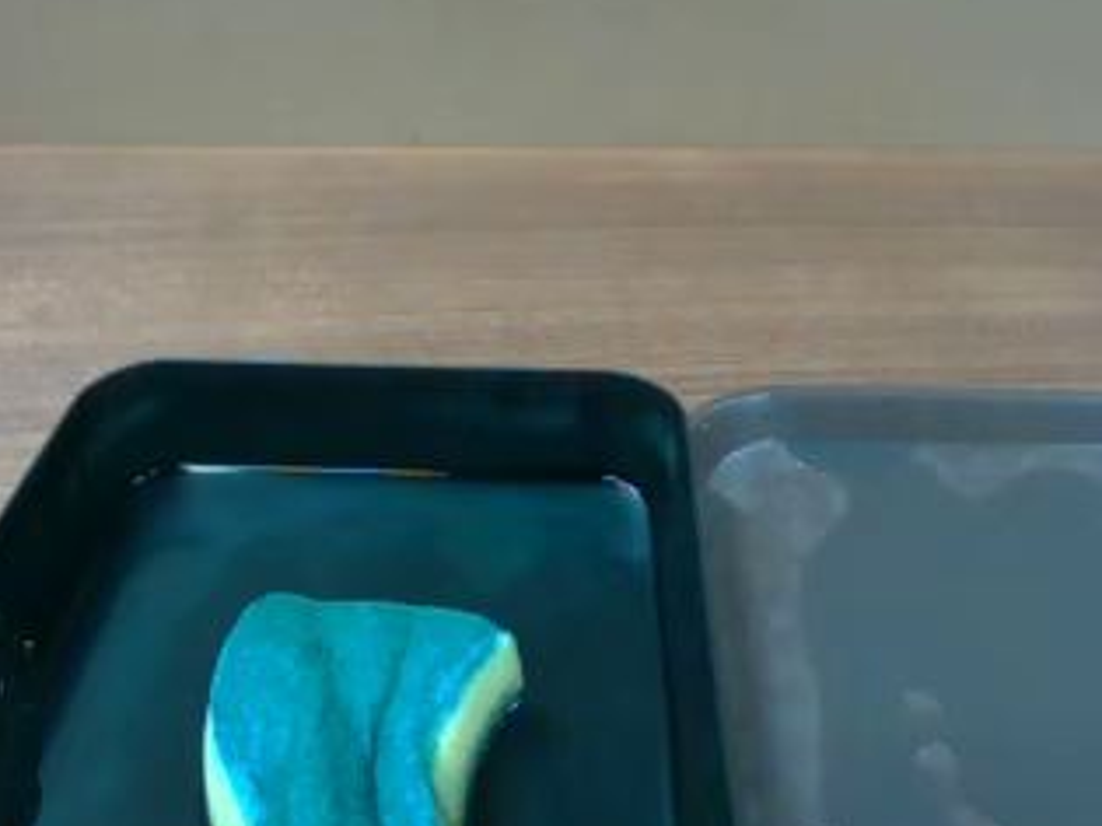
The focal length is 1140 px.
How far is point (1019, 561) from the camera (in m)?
0.350
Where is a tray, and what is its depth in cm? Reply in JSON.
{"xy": [970, 547], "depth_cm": 35.6}
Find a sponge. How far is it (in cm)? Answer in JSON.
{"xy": [365, 687], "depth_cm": 26.1}
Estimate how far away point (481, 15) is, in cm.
57.8
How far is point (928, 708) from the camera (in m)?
0.301
